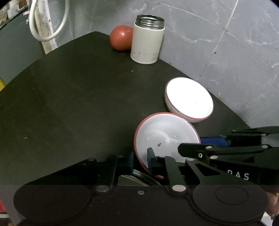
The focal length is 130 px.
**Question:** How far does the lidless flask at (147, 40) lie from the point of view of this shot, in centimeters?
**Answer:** 22.7 cm

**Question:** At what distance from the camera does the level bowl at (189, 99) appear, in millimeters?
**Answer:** 199 mm

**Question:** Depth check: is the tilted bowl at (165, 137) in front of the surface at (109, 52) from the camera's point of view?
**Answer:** Yes

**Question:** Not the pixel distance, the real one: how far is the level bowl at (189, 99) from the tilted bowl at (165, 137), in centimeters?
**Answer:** 7.3 cm

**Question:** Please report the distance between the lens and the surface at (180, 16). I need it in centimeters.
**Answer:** 19.4 cm

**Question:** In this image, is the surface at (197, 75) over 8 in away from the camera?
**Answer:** Yes

